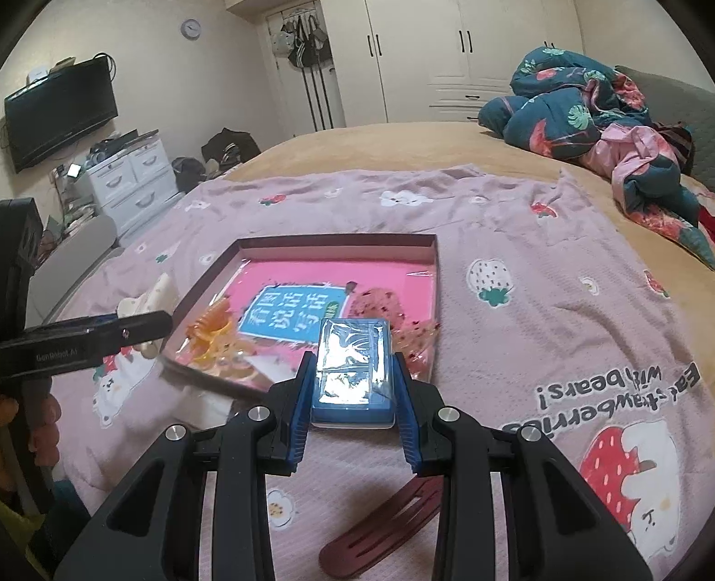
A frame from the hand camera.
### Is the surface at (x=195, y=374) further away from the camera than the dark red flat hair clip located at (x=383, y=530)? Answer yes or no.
yes

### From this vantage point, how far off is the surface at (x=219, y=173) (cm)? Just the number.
161.4

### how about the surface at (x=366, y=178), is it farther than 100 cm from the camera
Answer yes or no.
no

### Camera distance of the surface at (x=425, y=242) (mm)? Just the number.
339

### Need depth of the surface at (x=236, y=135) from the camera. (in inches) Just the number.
78.0

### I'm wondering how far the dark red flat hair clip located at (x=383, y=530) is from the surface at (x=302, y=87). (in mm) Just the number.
3607

